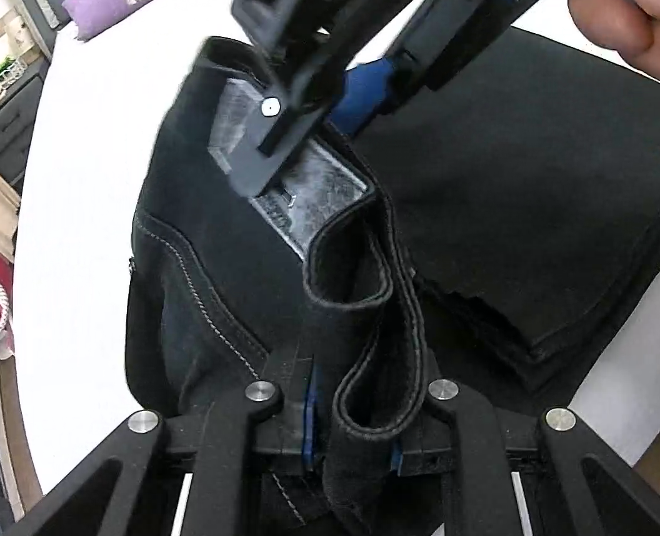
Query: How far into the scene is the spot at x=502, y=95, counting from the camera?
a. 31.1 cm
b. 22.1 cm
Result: b
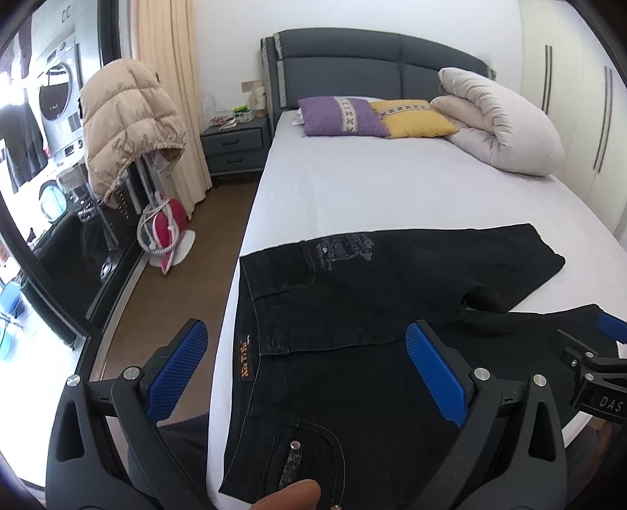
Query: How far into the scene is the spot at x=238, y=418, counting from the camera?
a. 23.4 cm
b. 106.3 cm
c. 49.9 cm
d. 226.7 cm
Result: a
